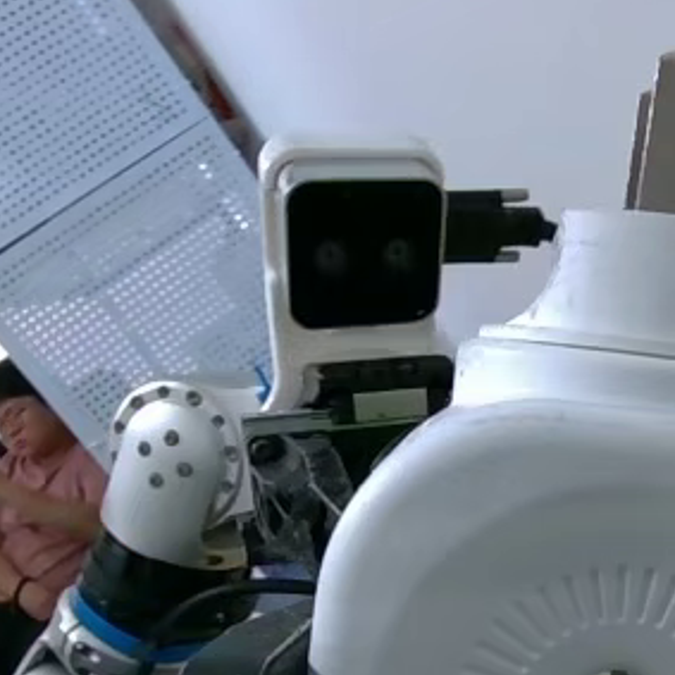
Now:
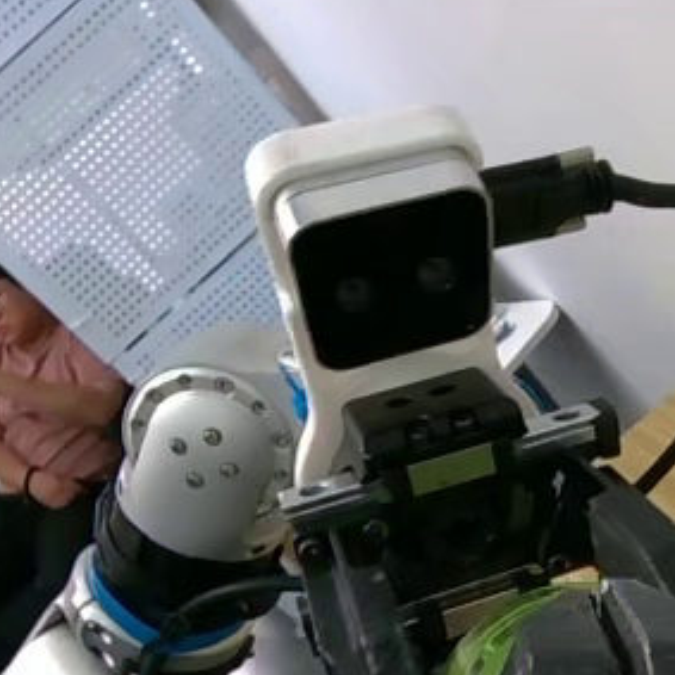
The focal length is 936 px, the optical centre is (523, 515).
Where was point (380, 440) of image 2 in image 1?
moved
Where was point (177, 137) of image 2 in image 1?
[215, 283]
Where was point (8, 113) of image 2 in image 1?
[62, 247]
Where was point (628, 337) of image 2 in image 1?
hidden
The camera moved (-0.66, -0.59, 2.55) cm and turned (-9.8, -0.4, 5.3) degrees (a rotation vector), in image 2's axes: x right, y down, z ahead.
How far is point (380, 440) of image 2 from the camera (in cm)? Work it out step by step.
Match in image 1: it moved, so can't triangulate
Depth by eye ≈ 19.8 cm
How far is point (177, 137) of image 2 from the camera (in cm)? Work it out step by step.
Match in image 1: (215, 283)
Lens distortion: small
Corrected for the turn = (215, 283) rotated by (9.8, 0.4, -5.3) degrees = (176, 137)
Shift in x = 176 - 177 = -1 px, too small to triangulate
Depth by eye ≈ 136.1 cm
